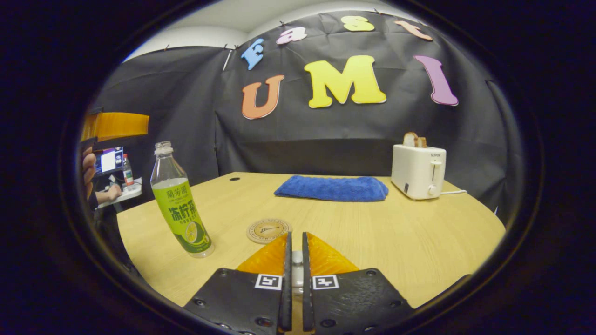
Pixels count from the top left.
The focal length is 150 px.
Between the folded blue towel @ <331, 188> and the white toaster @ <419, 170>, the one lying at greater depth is the folded blue towel.
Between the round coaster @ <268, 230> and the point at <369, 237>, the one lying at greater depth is the round coaster @ <268, 230>.
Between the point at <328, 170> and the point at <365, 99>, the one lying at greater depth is the point at <328, 170>.
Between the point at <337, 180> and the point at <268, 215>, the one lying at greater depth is the point at <337, 180>.
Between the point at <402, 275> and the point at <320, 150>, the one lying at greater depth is the point at <320, 150>.
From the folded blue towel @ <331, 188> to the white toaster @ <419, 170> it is 26.8 cm.
